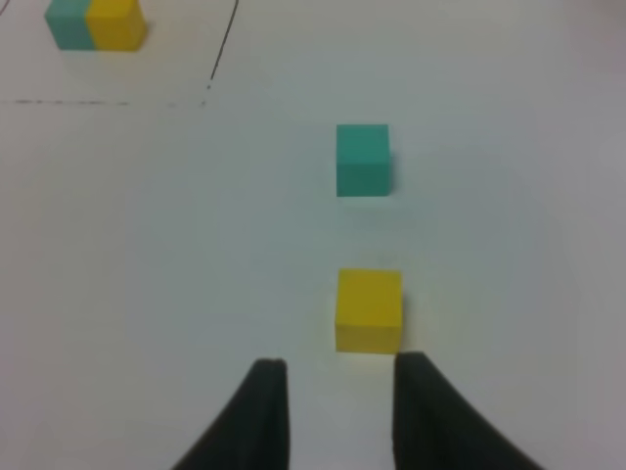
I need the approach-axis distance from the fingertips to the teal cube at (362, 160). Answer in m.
0.303 meters
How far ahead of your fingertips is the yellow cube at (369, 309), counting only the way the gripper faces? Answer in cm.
20.2 centimeters
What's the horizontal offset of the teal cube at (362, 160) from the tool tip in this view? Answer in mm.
right: 32 millimeters
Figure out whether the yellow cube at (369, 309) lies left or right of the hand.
right
